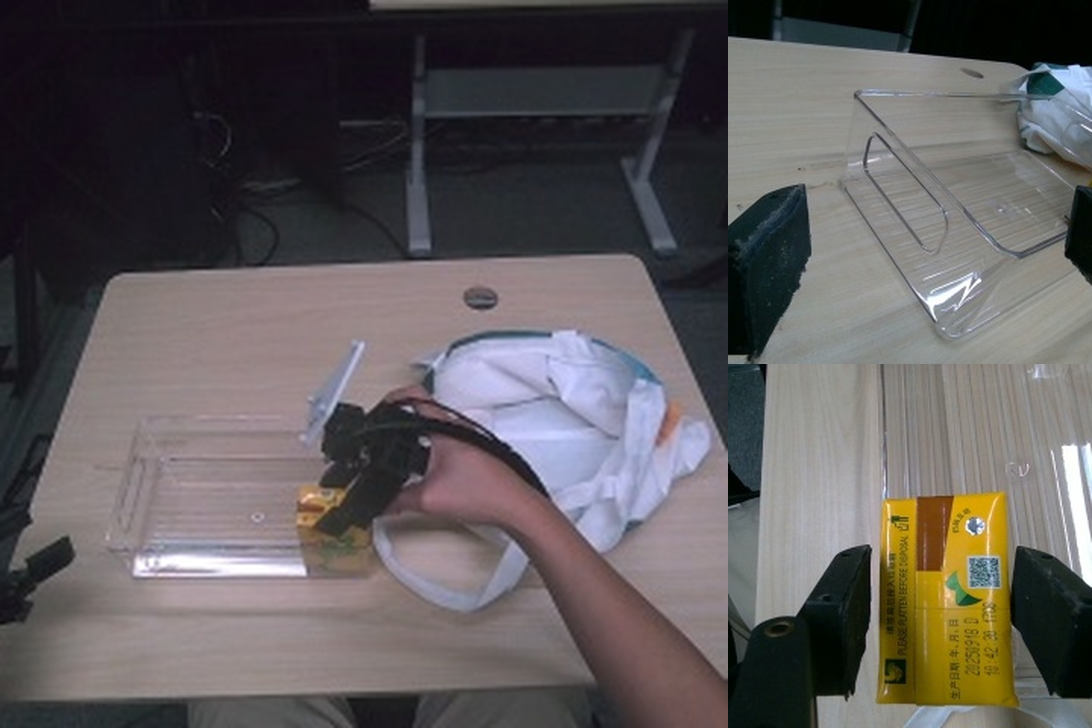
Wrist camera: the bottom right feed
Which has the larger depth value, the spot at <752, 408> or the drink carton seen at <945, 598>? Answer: spot at <752, 408>
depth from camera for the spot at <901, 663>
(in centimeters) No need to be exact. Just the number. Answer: 8
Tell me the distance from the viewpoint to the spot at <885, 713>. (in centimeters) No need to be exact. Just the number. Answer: 20
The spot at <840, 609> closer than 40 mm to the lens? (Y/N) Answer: N
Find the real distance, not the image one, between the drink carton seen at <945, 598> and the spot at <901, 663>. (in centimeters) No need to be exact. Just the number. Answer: 2
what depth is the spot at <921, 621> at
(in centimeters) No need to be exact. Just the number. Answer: 8
